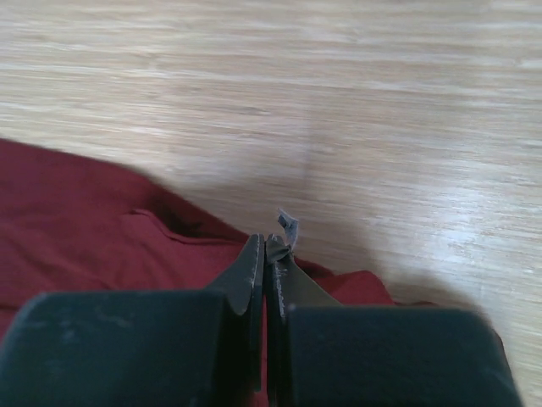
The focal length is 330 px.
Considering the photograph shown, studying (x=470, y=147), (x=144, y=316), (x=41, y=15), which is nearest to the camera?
(x=144, y=316)

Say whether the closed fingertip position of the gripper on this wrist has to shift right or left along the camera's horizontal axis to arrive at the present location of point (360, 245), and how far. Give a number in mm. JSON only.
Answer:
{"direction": "right", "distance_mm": 66}

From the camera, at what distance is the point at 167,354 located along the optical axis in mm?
31

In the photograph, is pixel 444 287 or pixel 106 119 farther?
pixel 106 119

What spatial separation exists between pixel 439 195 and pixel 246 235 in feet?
0.458

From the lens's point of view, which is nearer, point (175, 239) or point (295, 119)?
point (295, 119)

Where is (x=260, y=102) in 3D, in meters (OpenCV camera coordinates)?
(-0.008, -0.071, 0.233)

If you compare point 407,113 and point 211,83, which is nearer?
point 407,113

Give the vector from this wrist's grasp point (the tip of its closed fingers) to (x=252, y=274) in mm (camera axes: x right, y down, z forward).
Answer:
(-3, 3, -52)

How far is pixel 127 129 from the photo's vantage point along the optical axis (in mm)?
266

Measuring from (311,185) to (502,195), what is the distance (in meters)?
0.121

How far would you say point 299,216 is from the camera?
9.64 inches

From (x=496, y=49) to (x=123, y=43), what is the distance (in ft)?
0.826

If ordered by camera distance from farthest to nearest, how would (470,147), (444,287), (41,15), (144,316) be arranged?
1. (41,15)
2. (444,287)
3. (470,147)
4. (144,316)

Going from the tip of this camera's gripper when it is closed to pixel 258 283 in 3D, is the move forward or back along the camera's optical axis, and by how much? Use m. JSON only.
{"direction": "back", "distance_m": 0.058}

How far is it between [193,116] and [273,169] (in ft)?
0.239

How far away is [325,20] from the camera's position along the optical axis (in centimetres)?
20.9

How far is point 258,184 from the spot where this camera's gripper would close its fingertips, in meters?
0.103

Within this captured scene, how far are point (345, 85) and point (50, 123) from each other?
0.250m

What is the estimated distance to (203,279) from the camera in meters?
0.262

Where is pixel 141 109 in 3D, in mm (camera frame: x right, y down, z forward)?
(-102, -73, 258)

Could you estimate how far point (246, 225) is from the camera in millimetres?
258

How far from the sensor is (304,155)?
0.233m

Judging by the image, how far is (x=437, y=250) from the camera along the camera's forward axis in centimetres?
22.5

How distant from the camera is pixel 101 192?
0.279 metres

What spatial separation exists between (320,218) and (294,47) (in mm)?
117

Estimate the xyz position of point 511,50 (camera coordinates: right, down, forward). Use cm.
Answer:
(13.6, -8.7, 18.8)
